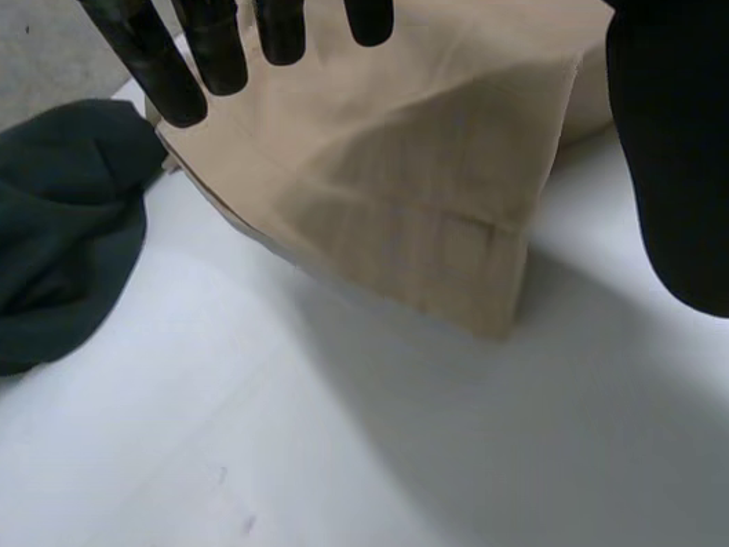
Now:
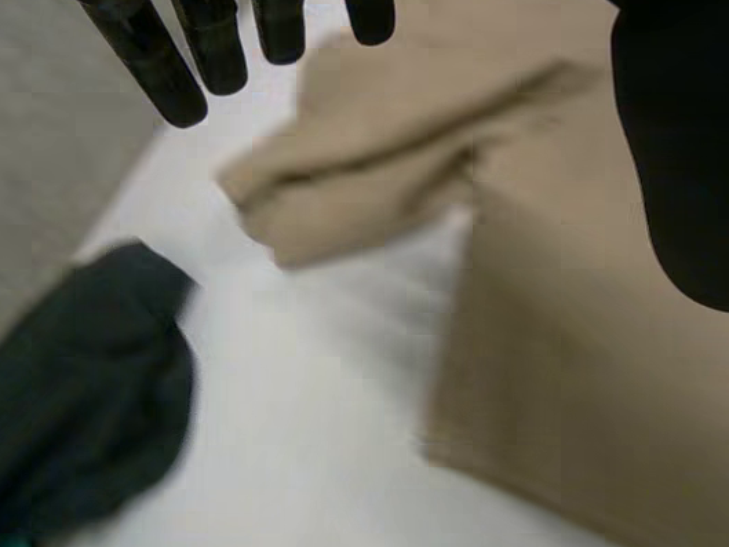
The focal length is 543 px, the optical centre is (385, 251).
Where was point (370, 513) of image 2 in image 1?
[271, 427]
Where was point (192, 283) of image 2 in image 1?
[169, 158]
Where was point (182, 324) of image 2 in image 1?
[146, 195]
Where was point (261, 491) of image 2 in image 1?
[163, 379]
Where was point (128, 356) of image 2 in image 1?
[68, 204]
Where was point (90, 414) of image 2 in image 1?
[4, 253]
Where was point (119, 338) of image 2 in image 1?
[63, 182]
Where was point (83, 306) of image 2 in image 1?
[33, 140]
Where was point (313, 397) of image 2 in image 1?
[252, 286]
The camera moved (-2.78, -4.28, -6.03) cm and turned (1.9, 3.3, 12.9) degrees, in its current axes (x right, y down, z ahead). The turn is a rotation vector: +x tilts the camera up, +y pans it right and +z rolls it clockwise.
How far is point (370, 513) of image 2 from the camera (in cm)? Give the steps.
Match in image 1: (271, 427)
Lens distortion: small
With the camera's turn undone = (271, 427) rotated by (-1.9, -3.3, -12.9) degrees = (282, 474)
Parallax in x = 282 - 370 = -88 px
Pixels from centre = 282 - 385 = -103 px
Depth = (focal length × move right - pixels from centre × move ahead) / parallax = (543 × (-2.78) - (-103) × (-6.03)) / (-88) = (-1509.54 - 621.09) / (-88) = -2130.63 / (-88) = 24.2 cm
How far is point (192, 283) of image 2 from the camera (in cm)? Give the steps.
Match in image 1: (169, 158)
Lens distortion: small
With the camera's turn undone = (169, 158) rotated by (-1.9, -3.3, -12.9) degrees = (119, 229)
Parallax in x = 119 - 192 = -73 px
Pixels from centre = 119 - 385 = -266 px
Depth = (focal length × move right - pixels from centre × move ahead) / parallax = (543 × (-2.78) - (-266) × (-6.03)) / (-73) = (-1509.54 - 1603.98) / (-73) = -3113.52 / (-73) = 42.7 cm
